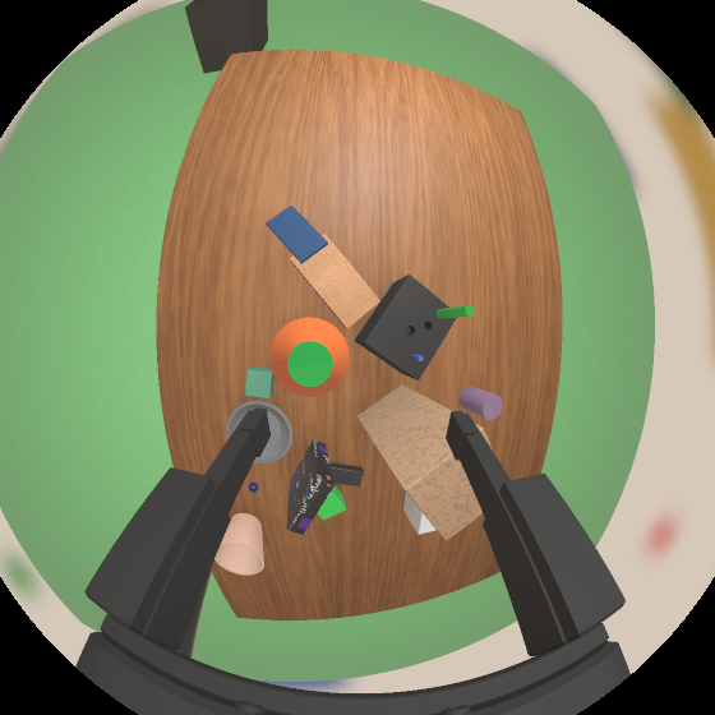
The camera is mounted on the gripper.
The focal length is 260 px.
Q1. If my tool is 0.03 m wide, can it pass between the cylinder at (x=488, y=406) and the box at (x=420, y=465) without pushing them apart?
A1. Yep.

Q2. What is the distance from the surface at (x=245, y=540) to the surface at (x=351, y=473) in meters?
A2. 0.17

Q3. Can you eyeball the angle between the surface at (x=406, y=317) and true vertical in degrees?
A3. 90

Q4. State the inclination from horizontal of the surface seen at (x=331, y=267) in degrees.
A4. 0

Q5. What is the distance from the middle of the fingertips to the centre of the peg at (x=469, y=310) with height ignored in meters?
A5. 0.14

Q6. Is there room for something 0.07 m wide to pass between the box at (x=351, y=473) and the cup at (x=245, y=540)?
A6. Yep.

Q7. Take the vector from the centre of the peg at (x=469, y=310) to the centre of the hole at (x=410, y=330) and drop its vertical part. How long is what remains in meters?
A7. 0.04

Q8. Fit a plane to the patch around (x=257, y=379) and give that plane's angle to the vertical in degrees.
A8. 90

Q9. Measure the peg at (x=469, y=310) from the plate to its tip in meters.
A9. 0.06

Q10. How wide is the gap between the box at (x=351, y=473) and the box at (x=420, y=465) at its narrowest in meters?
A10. 0.04

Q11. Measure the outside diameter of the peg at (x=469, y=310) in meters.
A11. 0.01

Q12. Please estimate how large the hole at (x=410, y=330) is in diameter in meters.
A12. 0.01

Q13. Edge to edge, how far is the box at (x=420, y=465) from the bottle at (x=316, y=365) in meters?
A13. 0.07

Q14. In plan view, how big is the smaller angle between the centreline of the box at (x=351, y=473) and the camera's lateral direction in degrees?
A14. 15

